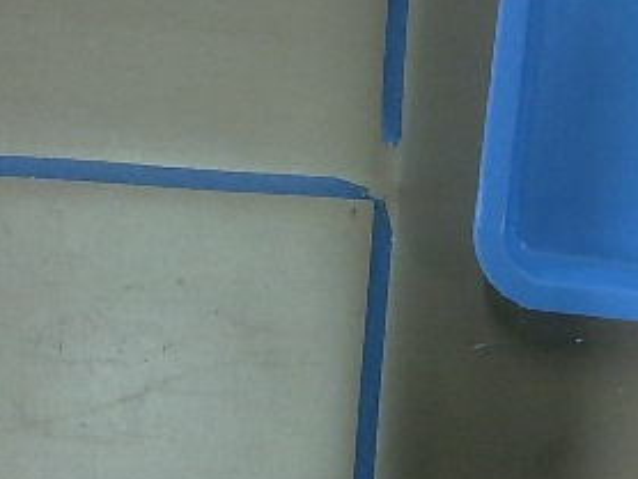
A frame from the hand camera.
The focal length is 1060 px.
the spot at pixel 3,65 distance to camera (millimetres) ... 528
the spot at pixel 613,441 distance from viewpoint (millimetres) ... 534
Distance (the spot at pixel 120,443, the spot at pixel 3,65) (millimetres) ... 192
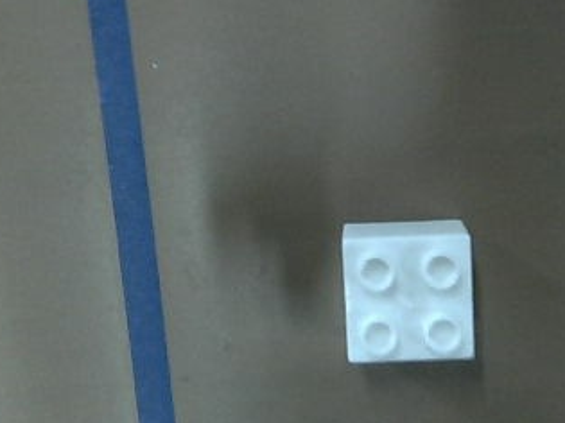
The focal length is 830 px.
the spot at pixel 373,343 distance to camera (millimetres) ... 207
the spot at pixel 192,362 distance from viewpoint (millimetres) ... 234
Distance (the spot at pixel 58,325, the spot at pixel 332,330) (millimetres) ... 74
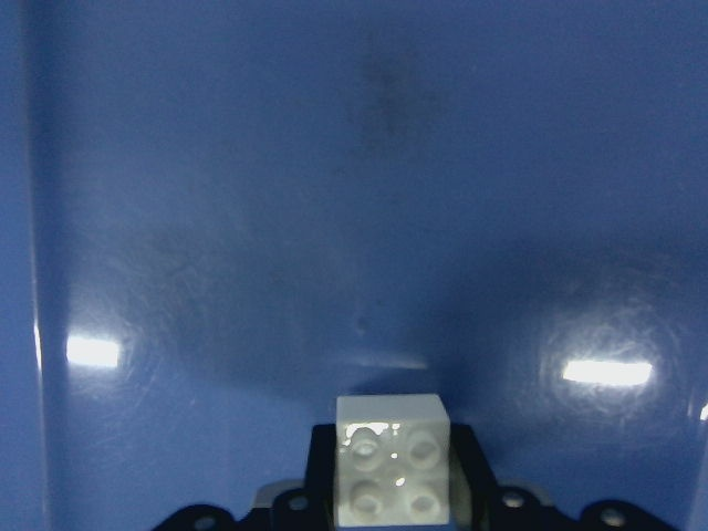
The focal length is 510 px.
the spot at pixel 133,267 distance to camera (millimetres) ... 167
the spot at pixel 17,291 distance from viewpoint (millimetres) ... 166
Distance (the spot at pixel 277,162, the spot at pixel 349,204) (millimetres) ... 25
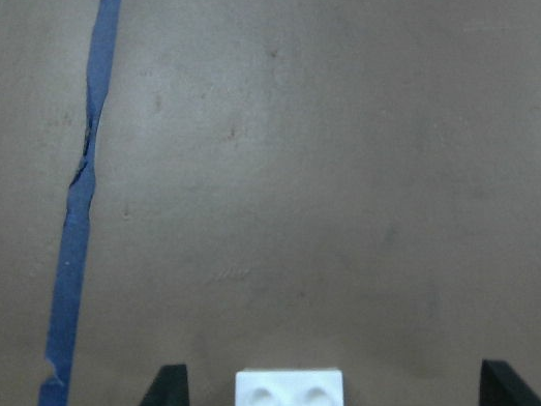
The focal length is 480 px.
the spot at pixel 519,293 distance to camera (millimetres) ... 160
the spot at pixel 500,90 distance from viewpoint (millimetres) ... 181
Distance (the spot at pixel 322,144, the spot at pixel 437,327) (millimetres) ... 77
